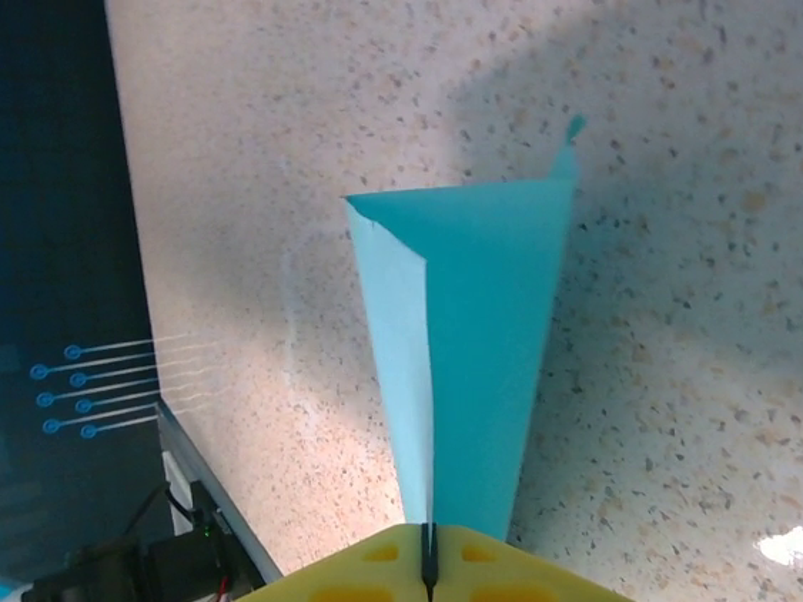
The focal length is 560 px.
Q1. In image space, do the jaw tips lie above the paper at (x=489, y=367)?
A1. No.

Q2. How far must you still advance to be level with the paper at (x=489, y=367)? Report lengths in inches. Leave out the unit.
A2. 2.2

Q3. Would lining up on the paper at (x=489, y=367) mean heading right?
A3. Yes.

